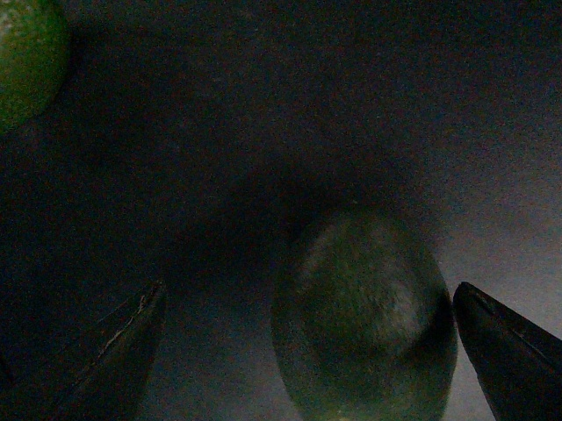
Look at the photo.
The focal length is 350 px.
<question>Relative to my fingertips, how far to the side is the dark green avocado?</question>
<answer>0.013 m right</answer>
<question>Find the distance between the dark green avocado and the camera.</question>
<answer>0.086 m</answer>
